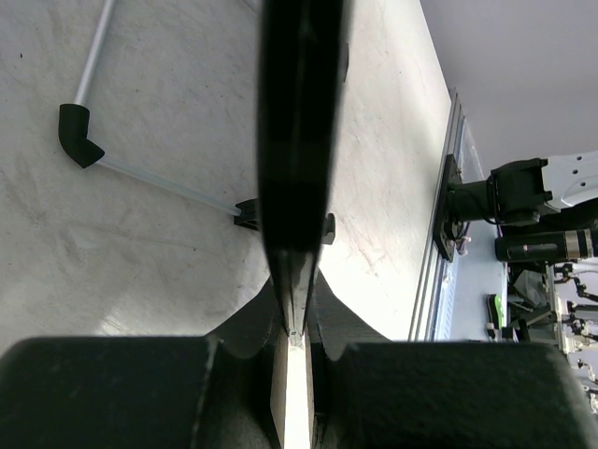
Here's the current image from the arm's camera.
Q: The spot at (7,271) and the spot at (62,40): how much farther off is the second one?
A: around 2.1 cm
Q: I want to know how far the spot at (483,310) is from the spot at (7,271).
A: around 79.3 cm
Q: So how far away from us is the spot at (269,350) in this picture?
A: around 6.6 cm
